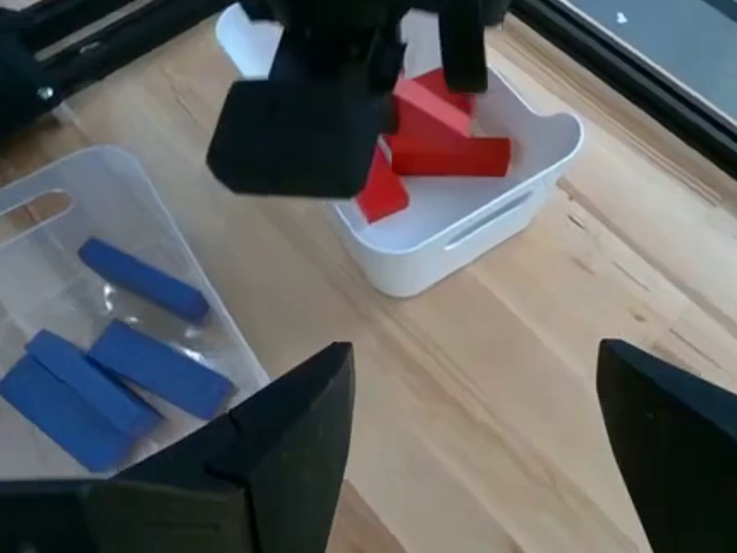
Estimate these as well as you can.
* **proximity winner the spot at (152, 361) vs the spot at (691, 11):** the spot at (152, 361)
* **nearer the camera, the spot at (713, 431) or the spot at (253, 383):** the spot at (713, 431)
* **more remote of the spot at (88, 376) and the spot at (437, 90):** the spot at (437, 90)
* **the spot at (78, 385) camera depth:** 30.7 centimeters
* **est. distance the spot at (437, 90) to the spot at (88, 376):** 26.5 centimeters
